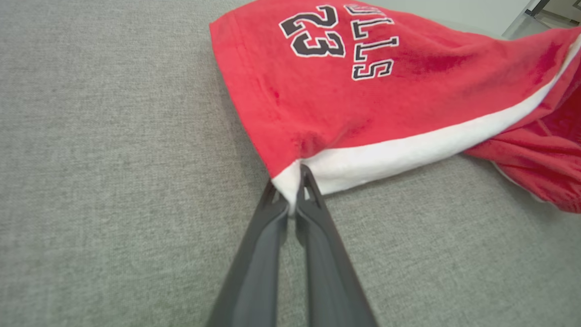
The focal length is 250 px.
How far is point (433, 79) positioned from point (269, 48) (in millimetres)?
94

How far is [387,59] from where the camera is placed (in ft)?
0.442

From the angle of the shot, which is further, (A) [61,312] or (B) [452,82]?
(B) [452,82]

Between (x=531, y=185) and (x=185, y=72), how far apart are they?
22.6cm

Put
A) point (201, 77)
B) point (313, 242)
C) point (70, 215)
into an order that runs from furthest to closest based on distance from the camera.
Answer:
1. point (201, 77)
2. point (70, 215)
3. point (313, 242)

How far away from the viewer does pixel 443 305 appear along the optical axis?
11.1cm

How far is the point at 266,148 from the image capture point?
0.096 meters

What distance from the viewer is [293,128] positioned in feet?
0.335

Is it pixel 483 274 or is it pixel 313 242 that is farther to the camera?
pixel 483 274

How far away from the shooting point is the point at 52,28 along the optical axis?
0.148 m

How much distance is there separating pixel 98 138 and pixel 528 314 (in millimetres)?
229

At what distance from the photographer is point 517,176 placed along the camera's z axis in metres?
0.155

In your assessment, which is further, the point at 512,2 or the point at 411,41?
the point at 512,2

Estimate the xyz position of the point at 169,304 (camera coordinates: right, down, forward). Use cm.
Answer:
(-4.2, 5.0, 8.4)

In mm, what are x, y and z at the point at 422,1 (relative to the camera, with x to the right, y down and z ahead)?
(383, -471, 698)

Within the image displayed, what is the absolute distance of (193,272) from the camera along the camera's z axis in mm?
92

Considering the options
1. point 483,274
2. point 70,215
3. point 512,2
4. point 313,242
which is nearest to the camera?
point 313,242

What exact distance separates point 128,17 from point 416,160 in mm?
222

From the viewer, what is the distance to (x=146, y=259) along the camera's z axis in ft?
0.294

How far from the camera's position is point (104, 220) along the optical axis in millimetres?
93

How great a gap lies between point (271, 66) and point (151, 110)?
6.8cm

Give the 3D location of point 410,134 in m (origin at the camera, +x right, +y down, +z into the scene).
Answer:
(0.065, -0.016, 0.134)

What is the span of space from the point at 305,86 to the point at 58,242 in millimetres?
117
